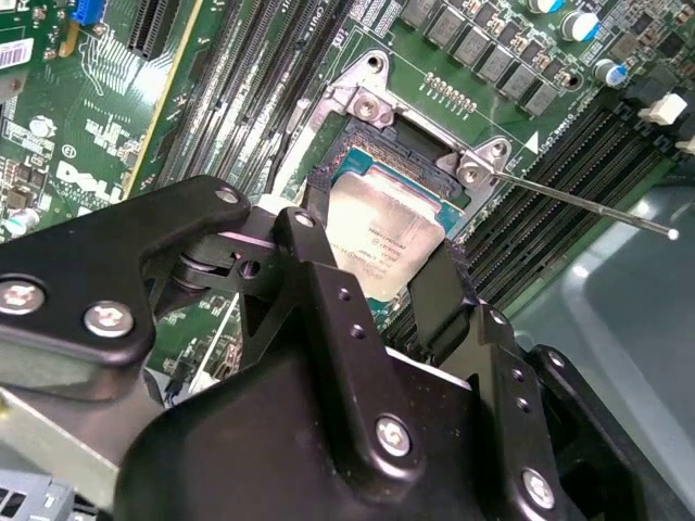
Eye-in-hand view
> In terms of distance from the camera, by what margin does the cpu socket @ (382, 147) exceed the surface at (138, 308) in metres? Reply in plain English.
Around 0.09 m, I think.
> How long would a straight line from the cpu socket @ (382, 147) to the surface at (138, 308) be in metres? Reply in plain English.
They're about 0.11 m apart.
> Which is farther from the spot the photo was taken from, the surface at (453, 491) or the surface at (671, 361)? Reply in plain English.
The surface at (671, 361) sits farther back.
